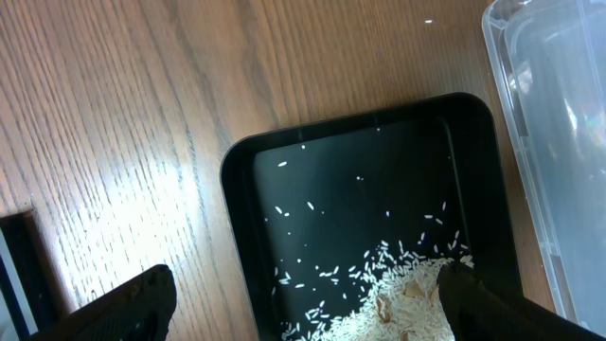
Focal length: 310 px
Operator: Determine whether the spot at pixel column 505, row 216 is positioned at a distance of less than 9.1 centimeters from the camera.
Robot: nope
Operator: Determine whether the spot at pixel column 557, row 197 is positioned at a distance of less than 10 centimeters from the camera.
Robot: nope
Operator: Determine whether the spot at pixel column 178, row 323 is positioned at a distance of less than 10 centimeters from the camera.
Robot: nope
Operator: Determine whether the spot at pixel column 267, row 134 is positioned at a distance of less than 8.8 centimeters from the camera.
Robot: nope
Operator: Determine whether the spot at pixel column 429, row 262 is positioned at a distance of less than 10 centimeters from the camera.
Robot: nope
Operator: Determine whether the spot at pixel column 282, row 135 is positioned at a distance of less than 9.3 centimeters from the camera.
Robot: nope
